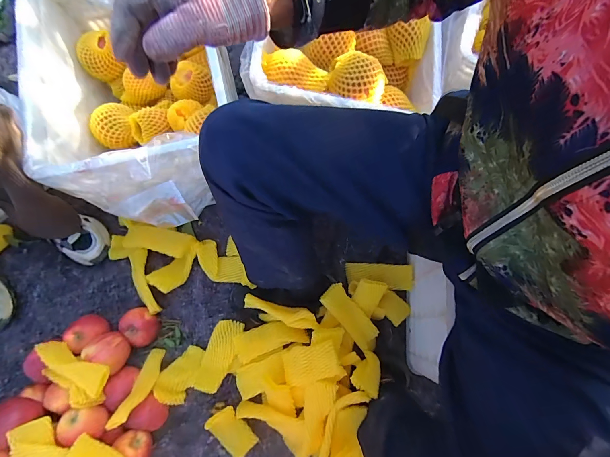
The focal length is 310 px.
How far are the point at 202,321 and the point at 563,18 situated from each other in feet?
2.494

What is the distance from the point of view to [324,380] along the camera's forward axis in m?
0.623

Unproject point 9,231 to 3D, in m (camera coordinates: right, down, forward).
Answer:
(-0.736, 0.008, 0.777)

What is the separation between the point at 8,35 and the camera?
1.047 m

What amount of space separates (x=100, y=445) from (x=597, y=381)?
783mm

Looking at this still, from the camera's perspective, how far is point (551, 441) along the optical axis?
0.319 metres

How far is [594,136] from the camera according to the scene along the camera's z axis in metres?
0.156

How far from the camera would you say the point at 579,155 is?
16.3 cm

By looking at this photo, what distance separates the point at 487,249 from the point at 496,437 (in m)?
0.218

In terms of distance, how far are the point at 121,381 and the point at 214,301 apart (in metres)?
0.254

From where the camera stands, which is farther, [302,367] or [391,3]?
[302,367]

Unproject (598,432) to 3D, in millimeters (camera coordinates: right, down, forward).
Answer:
(294, 205, 312)

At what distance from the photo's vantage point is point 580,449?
30.9cm

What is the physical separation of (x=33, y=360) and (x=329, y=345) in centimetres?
64.0

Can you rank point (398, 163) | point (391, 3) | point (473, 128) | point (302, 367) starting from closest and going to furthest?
point (473, 128), point (391, 3), point (398, 163), point (302, 367)

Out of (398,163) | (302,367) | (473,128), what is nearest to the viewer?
(473,128)

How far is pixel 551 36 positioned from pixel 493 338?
0.319m

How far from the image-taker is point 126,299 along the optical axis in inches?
30.88

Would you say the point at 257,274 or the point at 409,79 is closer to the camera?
the point at 257,274

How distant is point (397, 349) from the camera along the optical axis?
2.533 feet

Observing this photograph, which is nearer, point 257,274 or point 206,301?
point 257,274

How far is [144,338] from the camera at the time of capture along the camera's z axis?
0.707 m

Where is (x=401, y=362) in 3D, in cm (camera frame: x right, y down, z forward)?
(23.6, 33.0, 76.5)
